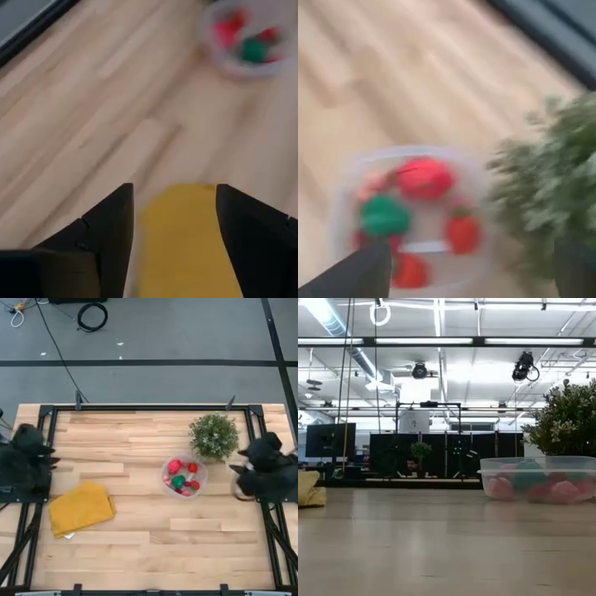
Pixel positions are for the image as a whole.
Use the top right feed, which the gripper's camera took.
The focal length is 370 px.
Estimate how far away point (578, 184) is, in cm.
24.6
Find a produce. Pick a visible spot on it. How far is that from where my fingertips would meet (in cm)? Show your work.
Where the fingertips would meet: at (480, 249), depth ≈ 10.9 cm
Produce: at (422, 178), depth ≈ 40.5 cm
Forward = object depth − fingertip depth = 40.5 − 10.9 = 29.6 cm
Right of the fingertips ≈ -3.4 cm
Down from the fingertips ≈ -2.7 cm
Total distance = √(forward² + right² + down²) = √(29.6² + (-3.4)² + (-2.7)²) = 29.9 cm
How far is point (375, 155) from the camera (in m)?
0.472
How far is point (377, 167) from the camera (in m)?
0.462
